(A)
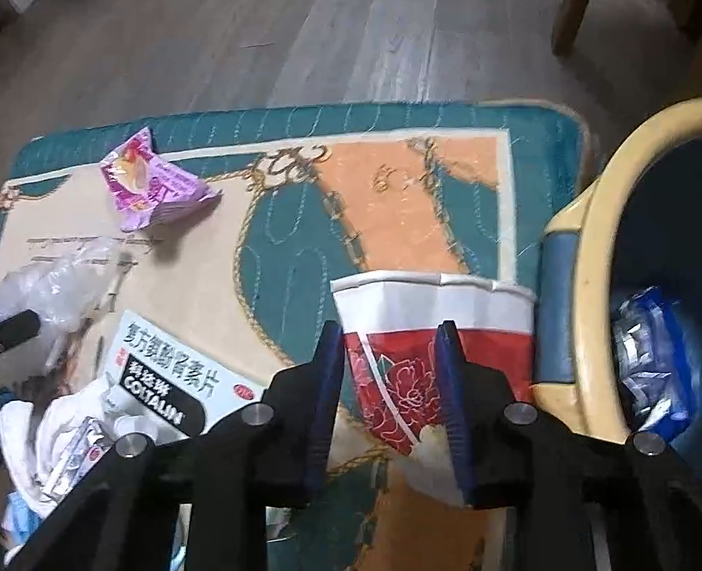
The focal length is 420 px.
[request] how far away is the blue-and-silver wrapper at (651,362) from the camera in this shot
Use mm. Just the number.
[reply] 300
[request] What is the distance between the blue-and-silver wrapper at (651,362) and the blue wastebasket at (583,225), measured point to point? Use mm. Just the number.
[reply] 244
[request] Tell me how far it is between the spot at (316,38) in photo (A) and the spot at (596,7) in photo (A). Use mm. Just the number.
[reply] 497
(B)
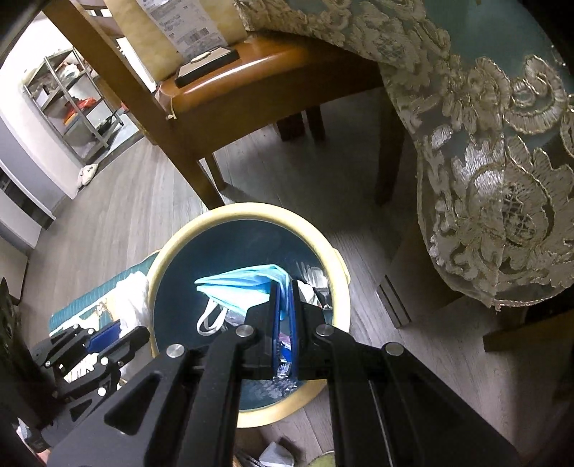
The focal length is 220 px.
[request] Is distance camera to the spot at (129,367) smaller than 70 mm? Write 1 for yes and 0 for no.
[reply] 0
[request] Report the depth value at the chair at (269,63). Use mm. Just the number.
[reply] 171
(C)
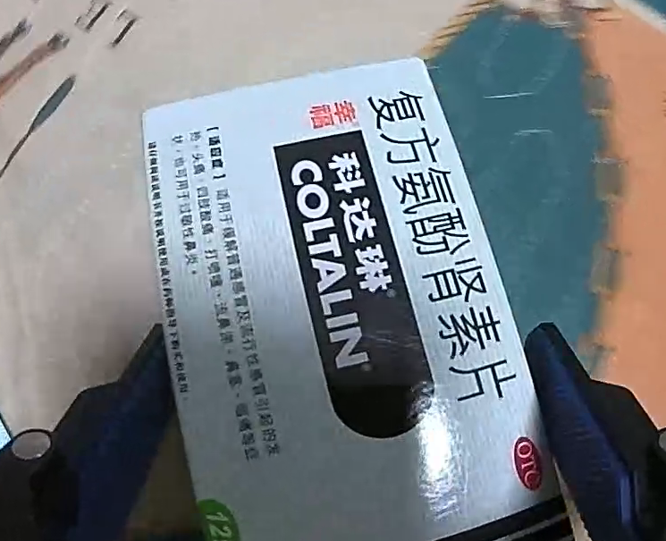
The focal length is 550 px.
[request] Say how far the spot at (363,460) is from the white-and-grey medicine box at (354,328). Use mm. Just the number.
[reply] 24
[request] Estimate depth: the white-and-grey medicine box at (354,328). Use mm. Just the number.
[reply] 99
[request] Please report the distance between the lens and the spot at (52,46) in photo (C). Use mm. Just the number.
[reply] 154
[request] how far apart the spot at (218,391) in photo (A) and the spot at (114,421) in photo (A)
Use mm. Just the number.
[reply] 52
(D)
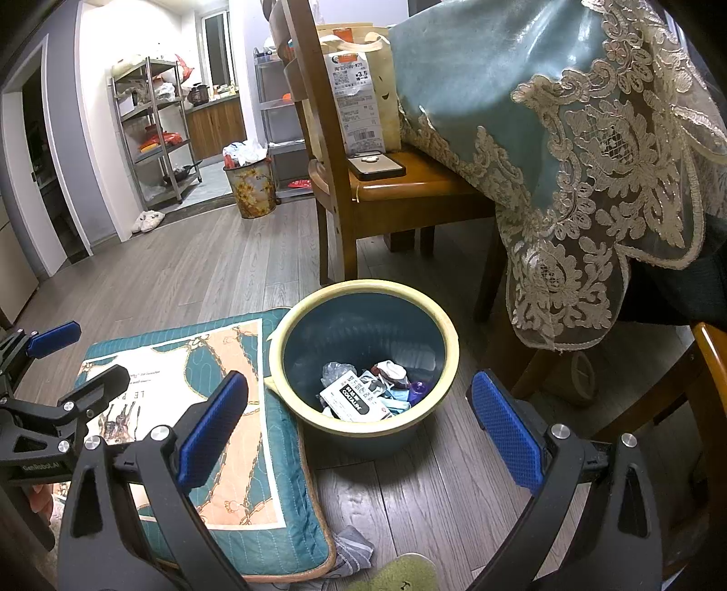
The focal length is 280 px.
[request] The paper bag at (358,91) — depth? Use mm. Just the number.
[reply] 418
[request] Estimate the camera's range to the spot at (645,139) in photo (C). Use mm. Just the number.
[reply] 140
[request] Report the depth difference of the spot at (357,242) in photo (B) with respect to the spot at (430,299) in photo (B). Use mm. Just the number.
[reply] 280
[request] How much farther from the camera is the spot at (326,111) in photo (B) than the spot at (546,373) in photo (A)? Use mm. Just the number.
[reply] 638
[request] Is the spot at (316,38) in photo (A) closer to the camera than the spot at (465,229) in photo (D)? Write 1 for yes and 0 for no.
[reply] 1
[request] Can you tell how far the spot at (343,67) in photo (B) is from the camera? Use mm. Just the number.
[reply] 189
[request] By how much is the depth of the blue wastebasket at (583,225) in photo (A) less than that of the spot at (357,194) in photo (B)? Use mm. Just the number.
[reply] 404
